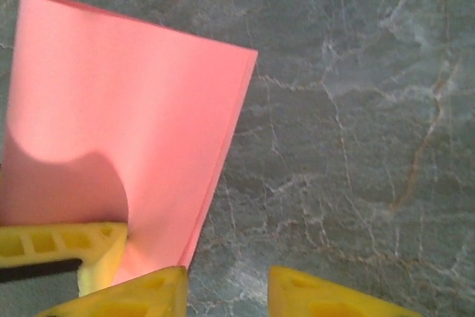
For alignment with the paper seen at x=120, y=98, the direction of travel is left.
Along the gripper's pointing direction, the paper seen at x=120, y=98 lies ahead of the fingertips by 2 in.
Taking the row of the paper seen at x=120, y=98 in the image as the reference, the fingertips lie below it.
